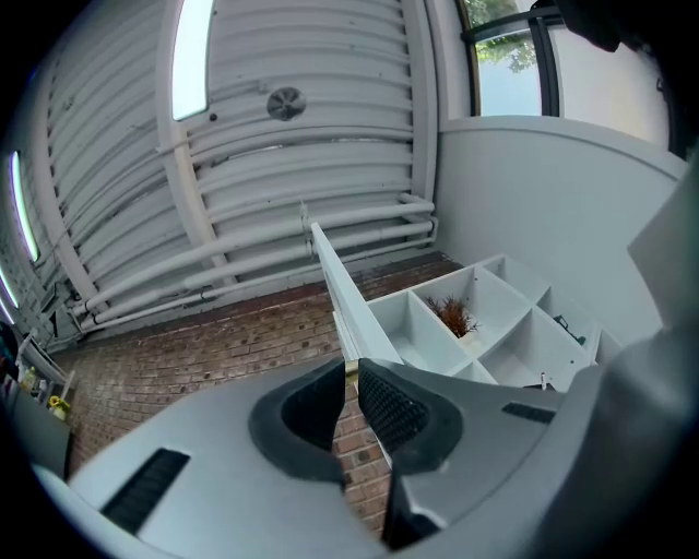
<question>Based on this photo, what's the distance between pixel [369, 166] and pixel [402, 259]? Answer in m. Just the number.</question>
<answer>0.85</answer>
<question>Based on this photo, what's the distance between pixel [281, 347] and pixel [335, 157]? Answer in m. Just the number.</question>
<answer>1.36</answer>
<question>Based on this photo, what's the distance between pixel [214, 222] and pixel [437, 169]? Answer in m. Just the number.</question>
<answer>1.91</answer>
